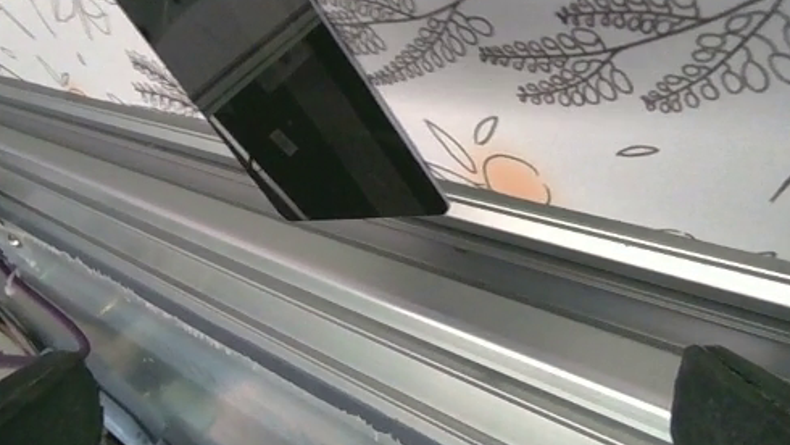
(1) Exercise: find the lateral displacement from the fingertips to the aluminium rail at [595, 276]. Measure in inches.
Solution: right 1.2 inches
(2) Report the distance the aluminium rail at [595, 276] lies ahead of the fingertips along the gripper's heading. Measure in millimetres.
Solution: about 17 millimetres
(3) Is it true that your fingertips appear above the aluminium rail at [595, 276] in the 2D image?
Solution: no
